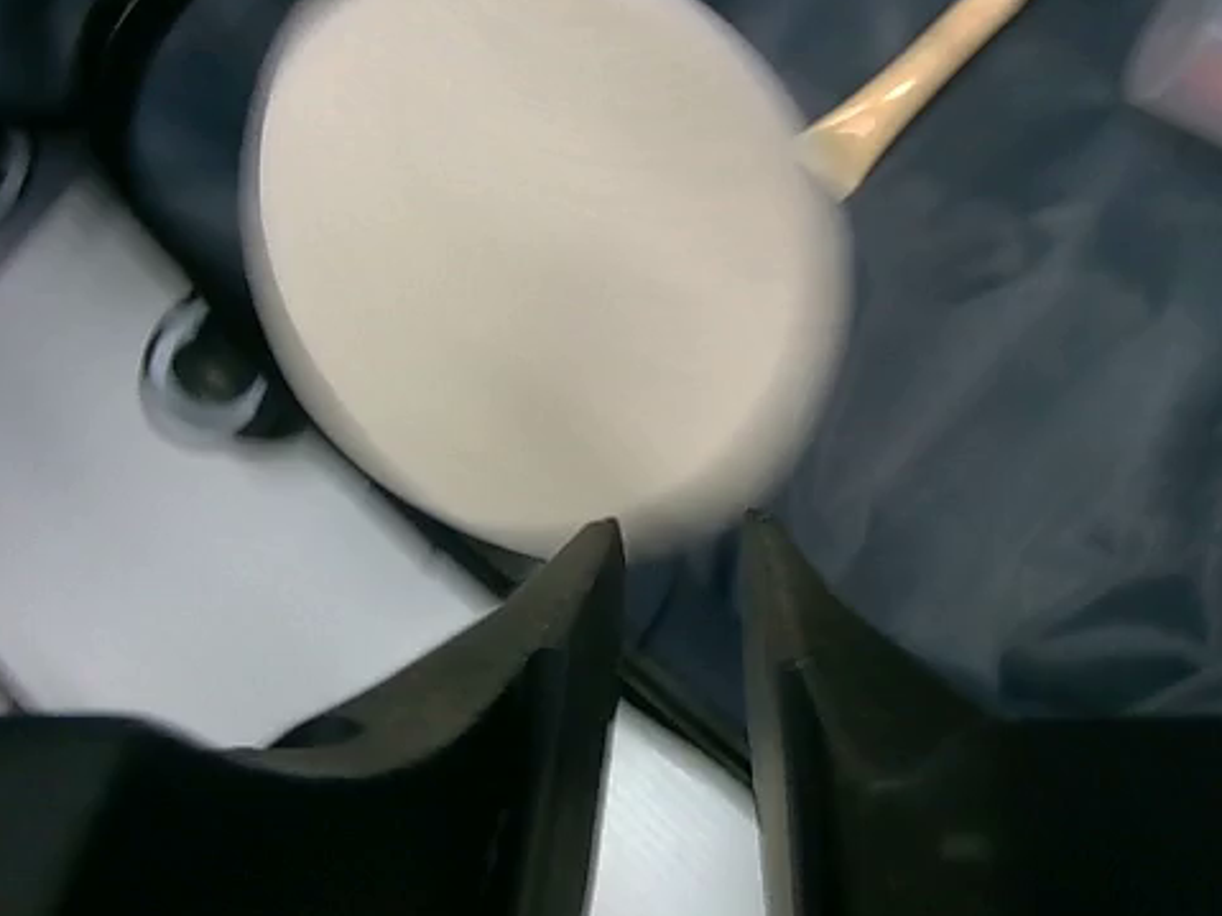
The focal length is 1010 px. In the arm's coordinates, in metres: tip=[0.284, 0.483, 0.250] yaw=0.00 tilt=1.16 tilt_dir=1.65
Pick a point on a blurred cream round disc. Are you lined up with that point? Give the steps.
Blurred cream round disc: pixel (534, 236)
Going straight down, the gripper lands at: (687, 542)
Error right in the picture ≈ -0.020 m
Error up in the picture ≈ 0.044 m
Picture right, in the arm's axes = (cos(yaw), sin(yaw)) = (cos(0.00), sin(0.00)) = (1.000, 0.000)
Picture up, in the arm's axes = (-sin(yaw), cos(yaw)) = (0.000, 1.000)
Move = error right × picture right + error up × picture up = -0.020 × (1.000, 0.000) + 0.044 × (0.000, 1.000) = (-0.020, 0.044) m
Target = tip + move = (0.284, 0.483) + (-0.020, 0.044) = (0.264, 0.527) m
Length of the move = √((-0.020)² + 0.044²) = 0.048 m
Lined up (within 0.02 m)? 0.048 ≥ 0.02, so no
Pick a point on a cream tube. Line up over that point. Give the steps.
Cream tube: pixel (929, 57)
Going straight down, the gripper lands at: (687, 542)
Error right in the picture ≈ 0.054 m
Error up in the picture ≈ 0.212 m
Picture right, in the arm's axes = (cos(yaw), sin(yaw)) = (cos(0.00), sin(0.00)) = (1.000, 0.000)
Picture up, in the arm's axes = (-sin(yaw), cos(yaw)) = (0.000, 1.000)
Move = error right × picture right + error up × picture up = 0.054 × (1.000, 0.000) + 0.212 × (0.000, 1.000) = (0.054, 0.212) m
Target = tip + move = (0.284, 0.483) + (0.054, 0.212) = (0.338, 0.695) m
Length of the move = √(0.054² + 0.212²) = 0.219 m
Lined up before moving (within 0.02 m)? 0.219 ≥ 0.02, so no
